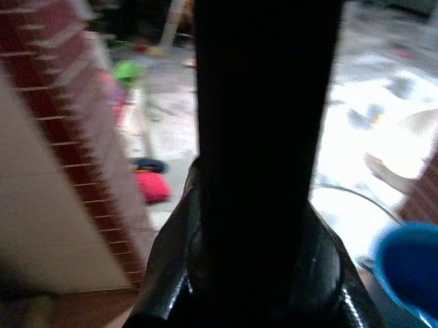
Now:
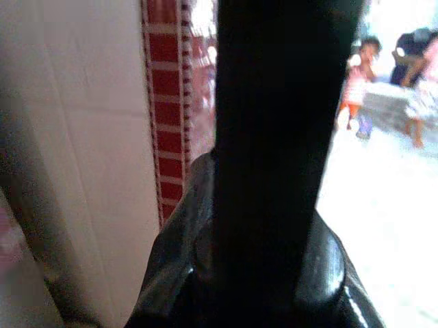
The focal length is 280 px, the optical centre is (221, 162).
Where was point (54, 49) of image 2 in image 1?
out of view
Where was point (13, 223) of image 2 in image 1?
out of view
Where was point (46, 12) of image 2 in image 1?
out of view
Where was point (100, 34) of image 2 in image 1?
out of view
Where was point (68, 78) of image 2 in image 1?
out of view
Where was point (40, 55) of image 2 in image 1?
out of view
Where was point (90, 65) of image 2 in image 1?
out of view
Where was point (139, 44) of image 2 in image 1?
out of view
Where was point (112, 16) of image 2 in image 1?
out of view
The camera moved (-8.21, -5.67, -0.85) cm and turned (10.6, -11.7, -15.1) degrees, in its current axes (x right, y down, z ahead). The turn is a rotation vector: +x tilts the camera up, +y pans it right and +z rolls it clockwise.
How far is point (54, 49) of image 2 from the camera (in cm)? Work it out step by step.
In image 1: out of view, so can't triangulate
Depth ~ 45.8 cm
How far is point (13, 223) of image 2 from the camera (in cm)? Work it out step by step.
In image 1: out of view, so can't triangulate
Depth ~ 52.2 cm
